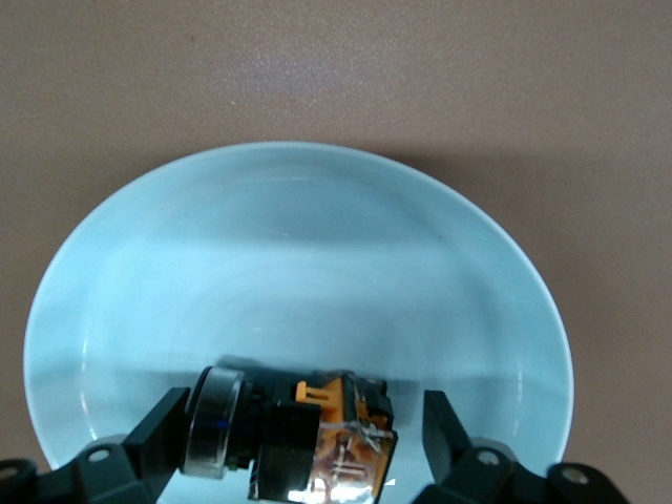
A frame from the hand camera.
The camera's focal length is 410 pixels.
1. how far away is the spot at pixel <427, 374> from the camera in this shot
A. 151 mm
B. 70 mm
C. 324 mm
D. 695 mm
A
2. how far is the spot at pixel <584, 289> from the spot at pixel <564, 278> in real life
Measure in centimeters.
0.9 cm
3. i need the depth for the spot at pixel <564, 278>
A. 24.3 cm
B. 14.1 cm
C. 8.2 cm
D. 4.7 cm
B
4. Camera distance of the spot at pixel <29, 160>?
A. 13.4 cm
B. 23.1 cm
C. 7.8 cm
A
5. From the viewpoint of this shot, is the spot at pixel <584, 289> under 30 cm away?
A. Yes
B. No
A
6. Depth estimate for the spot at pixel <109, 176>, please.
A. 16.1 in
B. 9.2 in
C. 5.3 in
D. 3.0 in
C
